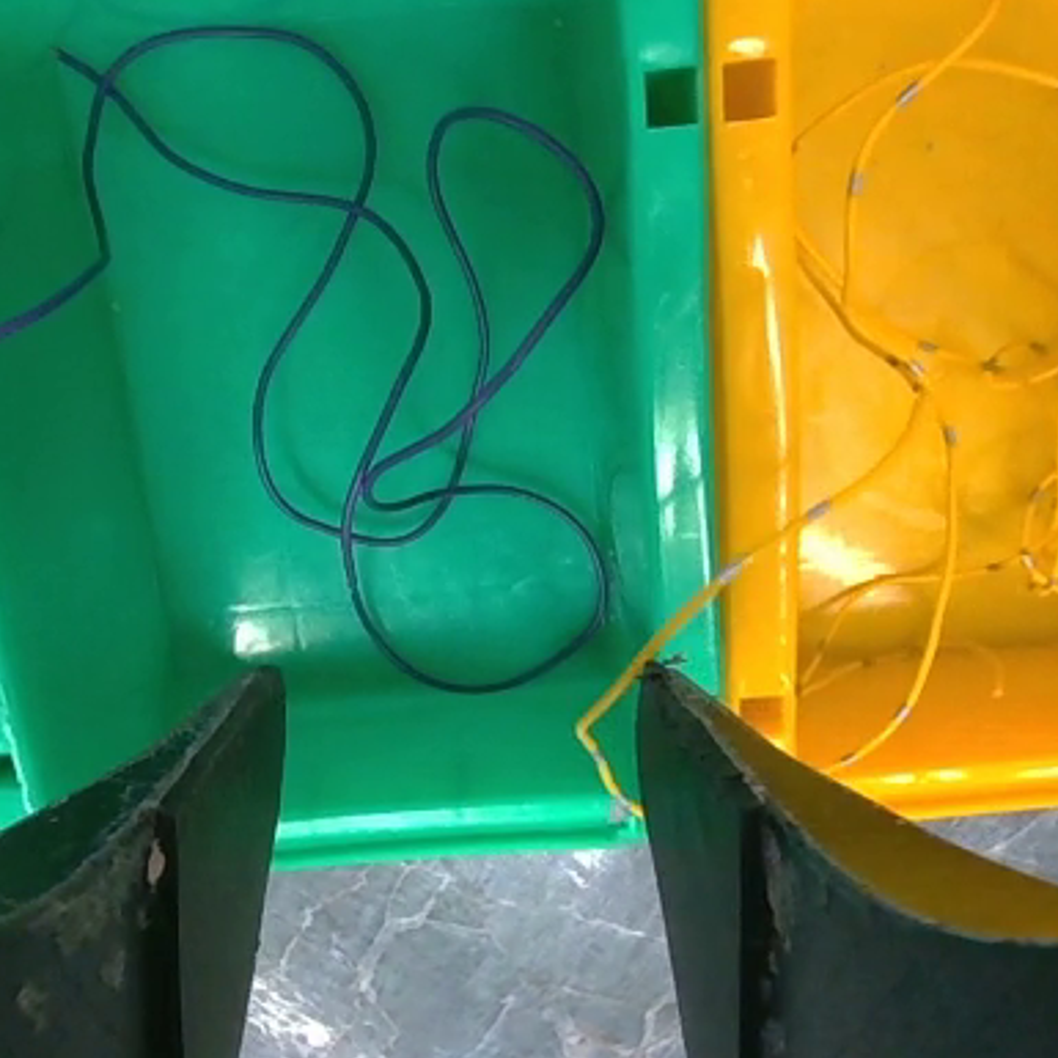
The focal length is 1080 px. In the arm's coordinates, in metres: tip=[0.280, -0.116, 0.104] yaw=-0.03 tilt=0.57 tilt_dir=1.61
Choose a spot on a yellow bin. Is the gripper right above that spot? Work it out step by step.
Yellow bin: at (1037, 177)
Where the gripper would land: (477, 520)
Gap right in the image: about 0.109 m
Gap up in the image: about 0.070 m
Image right, in the arm's axes = (cos(yaw), sin(yaw)) = (cos(-0.03), sin(-0.03)) = (1.000, -0.030)
Image up, in the arm's axes = (-sin(yaw), cos(yaw)) = (0.030, 1.000)
Move = gap right * image right + gap up * image up = 0.109 * (1.000, -0.030) + 0.070 * (0.030, 1.000) = (0.111, 0.067) m
New position = tip + move = (0.280, -0.116) + (0.111, 0.067) = (0.391, -0.049) m
Length of the move = sqrt(0.111^2 + 0.067^2) = 0.130 m
Lined up (within 0.02 m)? 0.130 >= 0.02, so no
